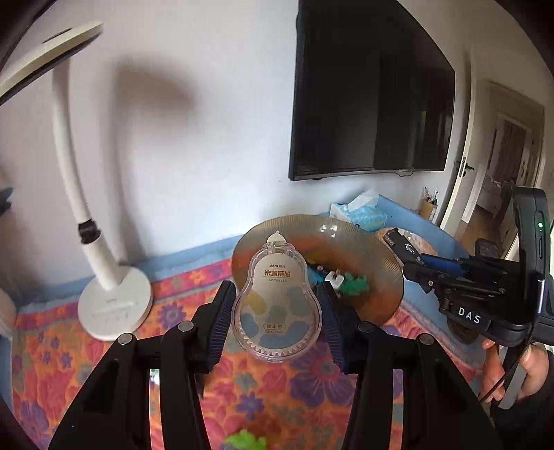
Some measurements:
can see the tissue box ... yes
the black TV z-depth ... 34.9 centimetres
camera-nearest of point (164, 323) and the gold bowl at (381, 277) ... point (164, 323)
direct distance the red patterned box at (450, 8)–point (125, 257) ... red patterned box not visible
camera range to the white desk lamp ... 26.2 centimetres
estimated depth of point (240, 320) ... 10.7 centimetres
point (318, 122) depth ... 33.3 centimetres
